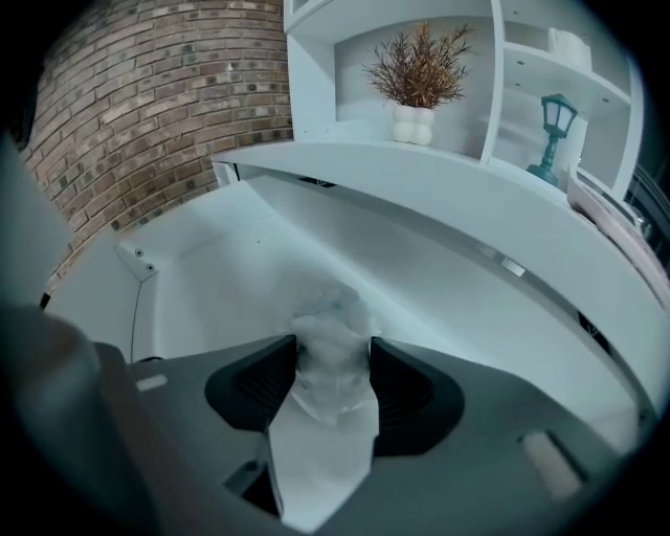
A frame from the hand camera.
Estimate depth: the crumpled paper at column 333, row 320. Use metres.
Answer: The depth is 0.101m.
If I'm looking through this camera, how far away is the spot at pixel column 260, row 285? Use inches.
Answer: About 6.8in from the camera.
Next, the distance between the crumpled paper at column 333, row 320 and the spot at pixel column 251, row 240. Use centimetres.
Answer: Around 20.1cm.
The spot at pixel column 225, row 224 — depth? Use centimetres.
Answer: 23.9cm, roughly.
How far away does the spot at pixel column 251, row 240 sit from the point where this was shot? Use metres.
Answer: 0.233m or so.
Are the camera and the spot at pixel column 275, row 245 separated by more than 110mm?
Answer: Yes
